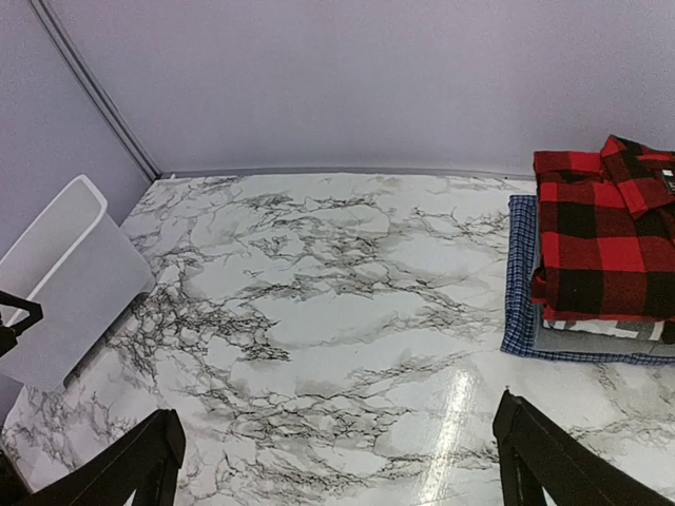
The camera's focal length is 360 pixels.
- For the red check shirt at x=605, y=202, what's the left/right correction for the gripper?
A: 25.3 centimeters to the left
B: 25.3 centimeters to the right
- B: 25.3 centimeters to the right
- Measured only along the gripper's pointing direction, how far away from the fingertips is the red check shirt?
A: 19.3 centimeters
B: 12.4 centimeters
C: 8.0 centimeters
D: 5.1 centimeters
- A: 19.3 centimeters
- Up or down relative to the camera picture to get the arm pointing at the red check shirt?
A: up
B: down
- A: up
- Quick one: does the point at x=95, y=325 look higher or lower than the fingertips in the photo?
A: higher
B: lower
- A: higher
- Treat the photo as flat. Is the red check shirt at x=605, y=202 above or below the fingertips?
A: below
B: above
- B: above
